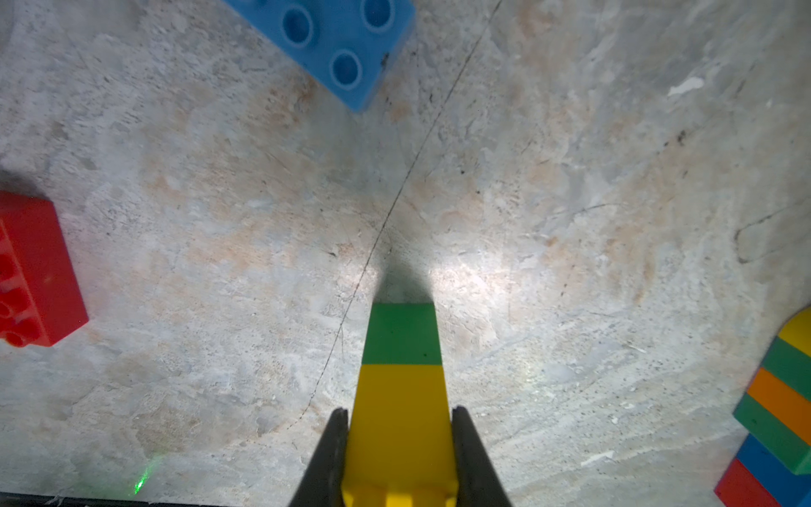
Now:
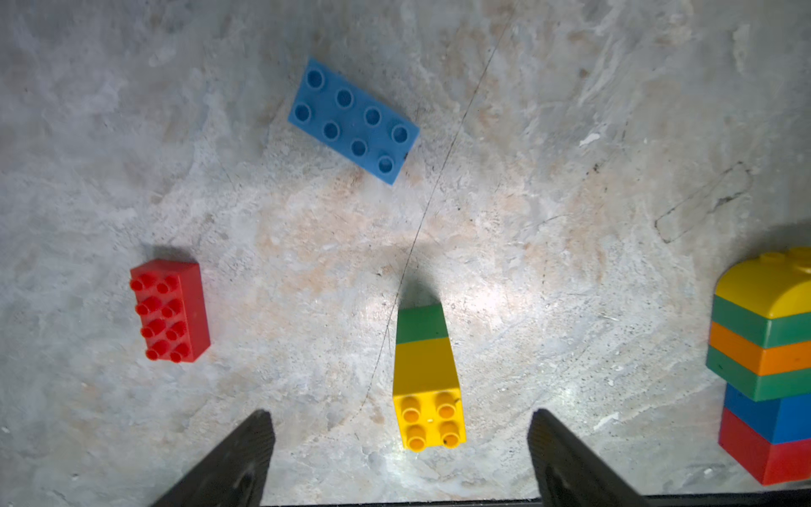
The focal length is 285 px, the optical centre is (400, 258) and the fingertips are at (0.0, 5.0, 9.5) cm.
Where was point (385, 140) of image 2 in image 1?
[348, 19]
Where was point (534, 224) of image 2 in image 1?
[569, 212]
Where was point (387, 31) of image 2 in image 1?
out of view
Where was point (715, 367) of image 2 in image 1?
[746, 419]
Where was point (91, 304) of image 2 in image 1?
out of view
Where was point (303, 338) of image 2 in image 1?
[222, 327]
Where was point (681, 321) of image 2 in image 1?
[722, 362]
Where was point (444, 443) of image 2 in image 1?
out of view
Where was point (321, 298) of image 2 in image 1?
[247, 277]
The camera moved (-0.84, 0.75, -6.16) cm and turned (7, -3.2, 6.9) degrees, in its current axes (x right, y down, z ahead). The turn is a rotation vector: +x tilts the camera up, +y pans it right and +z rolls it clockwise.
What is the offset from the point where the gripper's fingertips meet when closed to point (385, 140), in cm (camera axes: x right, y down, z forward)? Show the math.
Same point in image 1: (348, 19)
Lens distortion: small
Without the rotation = (348, 19) rotated by (-7, 3.2, -6.9) degrees = (344, 81)
Parallax in y = 81 − 140 = -59 px
Pixels from centre = 81 − 258 = -177 px
Depth = (focal length × move down − pixels from centre × move ahead) / parallax = (285 × 0.75 − (-177) × (-6.16)) / (-59) = (213.75 − 1090.32) / (-59) = -876.57 / (-59) = 14.9 cm
Right of the camera ≈ -0.8 cm
Down from the camera ≈ -5.8 cm
Offset = (right, down, depth) − fingertips = (-0.8, -5.8, 14.9) − (0.0, 5.0, 9.5) = (-0.8, -10.8, 5.4) cm
Would closing now pinch that exact spot? no
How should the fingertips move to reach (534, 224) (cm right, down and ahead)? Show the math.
Same point in image 1: (569, 212)
Lens distortion: small
Without the rotation = (569, 212) rotated by (-7, 3.2, -6.9) degrees = (583, 225)
Parallax in x = 583 − 534 = 49 px
Pixels from centre = 583 − 400 = 183 px
Depth = (focal length × move right − pixels from centre × move ahead) / parallax = (285 × (-0.84) − 183 × (-6.16)) / 49 = (-239.4 − (-1127.28)) / 49 = 887.88 / 49 = 18.1 cm
Right of the camera ≈ 8.6 cm
Down from the camera ≈ -2.0 cm
Offset = (right, down, depth) − fingertips = (8.6, -2.0, 18.1) − (0.0, 5.0, 9.5) = (8.6, -7.0, 8.6) cm
Would closing now pinch that exact spot? no
